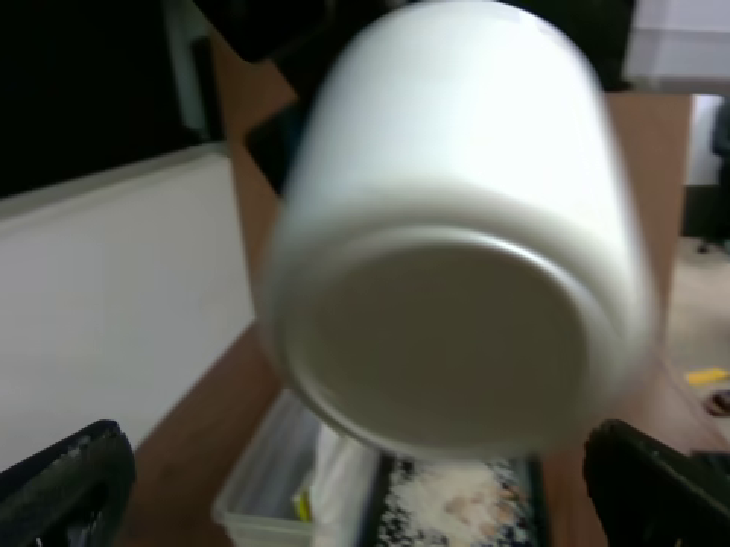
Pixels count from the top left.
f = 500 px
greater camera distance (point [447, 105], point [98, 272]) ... point [98, 272]
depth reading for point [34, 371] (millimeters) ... 550
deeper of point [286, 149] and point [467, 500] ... point [467, 500]
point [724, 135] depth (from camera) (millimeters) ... 3228
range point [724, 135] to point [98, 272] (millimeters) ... 3827
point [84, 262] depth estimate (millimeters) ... 629
